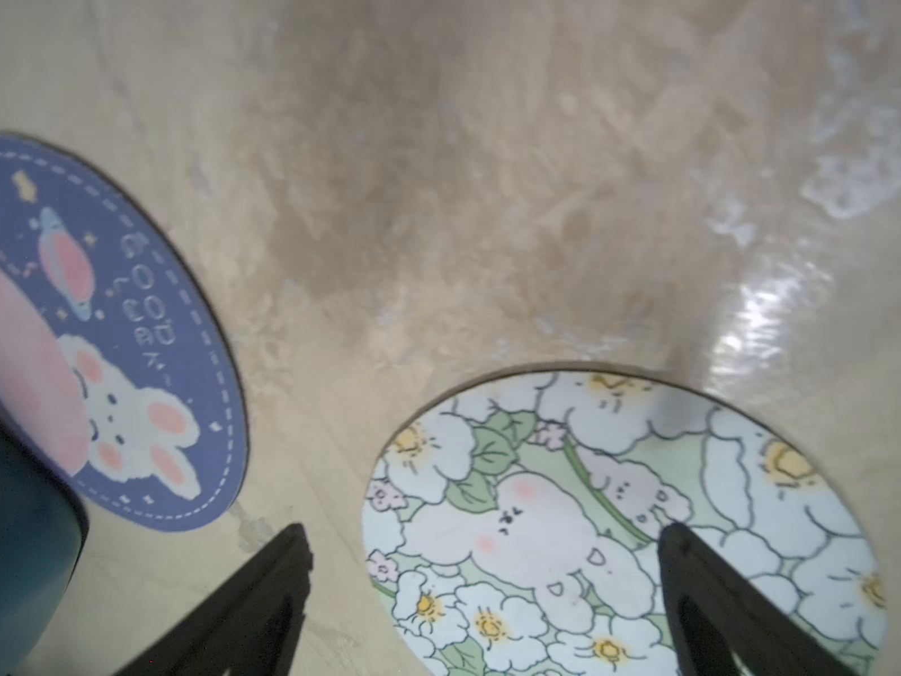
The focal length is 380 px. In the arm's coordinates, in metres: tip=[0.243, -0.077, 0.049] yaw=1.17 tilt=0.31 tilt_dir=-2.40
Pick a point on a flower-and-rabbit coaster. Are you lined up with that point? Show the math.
Flower-and-rabbit coaster: pixel (624, 527)
Where the gripper would land: (520, 450)
Gap right in the image ≈ 0.037 m
Gap up in the image ≈ -0.023 m
Image right, in the arm's axes = (cos(yaw), sin(yaw)) = (cos(1.17), sin(1.17)) = (0.390, 0.921)
Image up, in the arm's axes = (-sin(yaw), cos(yaw)) = (-0.921, 0.390)
Move = gap right * image right + gap up * image up = 0.037 * (0.390, 0.921) + (-0.023) * (-0.921, 0.390) = (0.036, 0.025) m
Goal = tip + move = (0.243, -0.077) + (0.036, 0.025) = (0.279, -0.052) m
Distance to move = sqrt(0.036^2 + 0.025^2) = 0.044 m
Lined up (within 0.02 m)? 0.044 >= 0.02, so no
